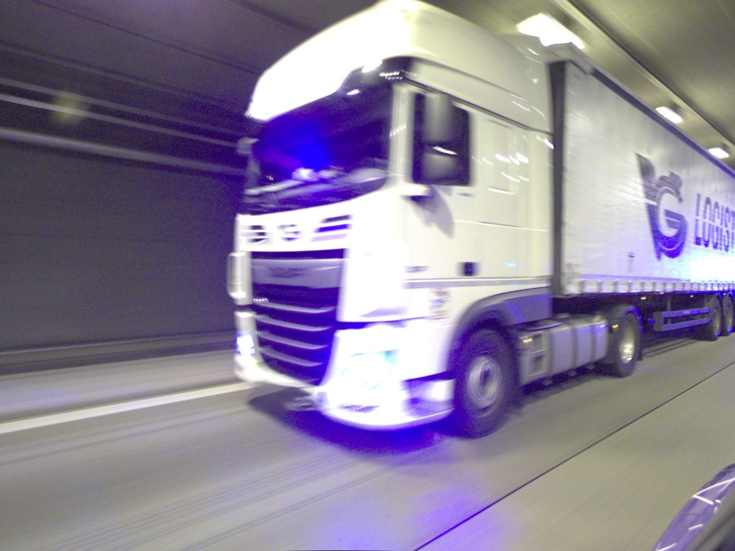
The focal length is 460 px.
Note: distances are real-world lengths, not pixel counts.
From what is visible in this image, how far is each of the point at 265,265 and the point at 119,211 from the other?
4624 mm

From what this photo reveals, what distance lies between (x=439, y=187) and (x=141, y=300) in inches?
271

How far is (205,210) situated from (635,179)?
7.77m

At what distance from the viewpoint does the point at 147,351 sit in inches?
301

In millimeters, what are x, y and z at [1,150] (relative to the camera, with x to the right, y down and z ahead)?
(-5947, -1954, 7056)

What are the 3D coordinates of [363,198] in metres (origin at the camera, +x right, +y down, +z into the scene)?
(-0.04, -0.65, 3.96)

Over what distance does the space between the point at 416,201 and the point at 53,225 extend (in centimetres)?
696

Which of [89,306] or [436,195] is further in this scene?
[89,306]

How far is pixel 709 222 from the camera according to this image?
32.1ft

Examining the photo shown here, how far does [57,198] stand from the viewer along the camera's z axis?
7598mm

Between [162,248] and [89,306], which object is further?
[162,248]

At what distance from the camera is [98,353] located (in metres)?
7.20

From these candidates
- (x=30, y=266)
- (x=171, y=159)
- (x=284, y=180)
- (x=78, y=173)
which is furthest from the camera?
(x=171, y=159)

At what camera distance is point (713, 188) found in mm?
9967

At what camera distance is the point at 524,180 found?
15.7ft

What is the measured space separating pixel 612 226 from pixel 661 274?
207cm

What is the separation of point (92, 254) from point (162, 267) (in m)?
1.26

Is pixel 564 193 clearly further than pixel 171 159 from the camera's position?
No

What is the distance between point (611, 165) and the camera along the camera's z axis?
20.3ft

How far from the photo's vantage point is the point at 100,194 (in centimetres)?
805

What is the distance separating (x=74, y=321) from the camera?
776 cm

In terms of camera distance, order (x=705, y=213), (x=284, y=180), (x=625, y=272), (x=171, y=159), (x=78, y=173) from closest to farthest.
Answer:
(x=284, y=180), (x=625, y=272), (x=78, y=173), (x=171, y=159), (x=705, y=213)

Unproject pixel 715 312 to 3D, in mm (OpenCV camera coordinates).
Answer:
(7602, 782, 10467)
